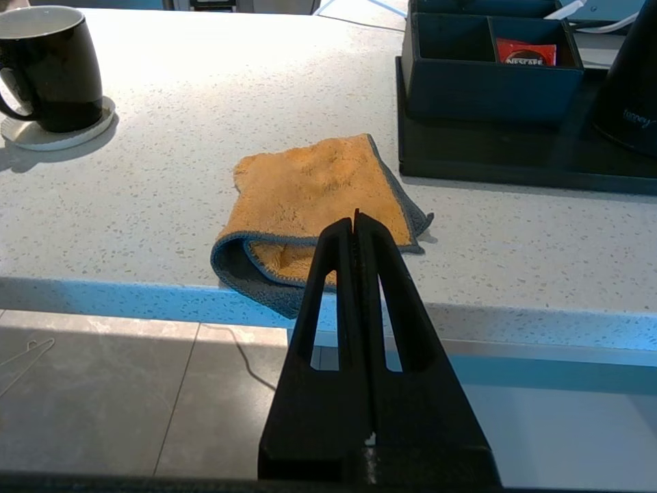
<question>Order the orange cloth @ <317, 195> and the surface at <79, 408> by distance to the camera: which is closest? Use a full sentence.</question>
<answer>Between the orange cloth @ <317, 195> and the surface at <79, 408>, the lens is nearest to the orange cloth @ <317, 195>.</answer>
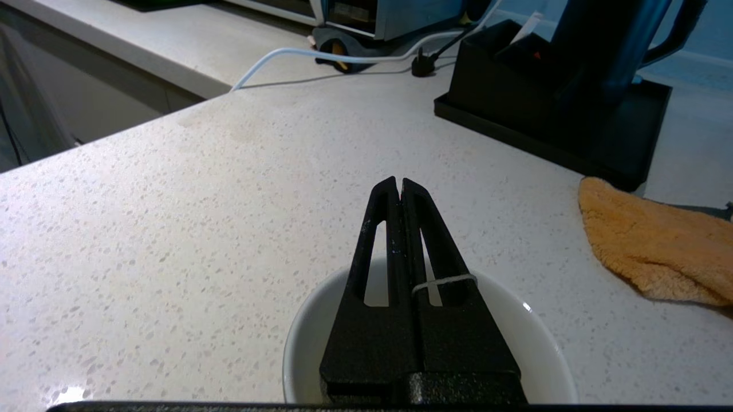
<question>Order the surface at <487, 213> and the surface at <394, 156> by distance to the camera: which is closest? Use a full sentence.</question>
<answer>Between the surface at <487, 213> and the surface at <394, 156>, the lens is nearest to the surface at <487, 213>.</answer>
